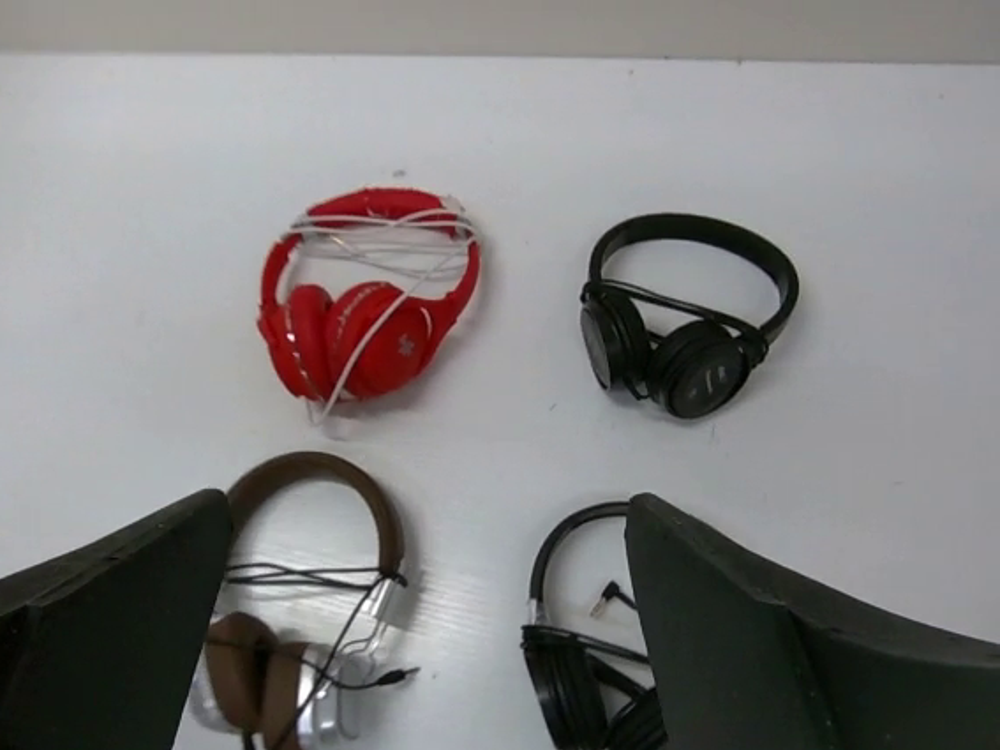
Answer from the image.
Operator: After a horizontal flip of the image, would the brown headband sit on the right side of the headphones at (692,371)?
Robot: yes
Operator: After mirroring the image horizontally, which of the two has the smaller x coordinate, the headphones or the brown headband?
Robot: the headphones
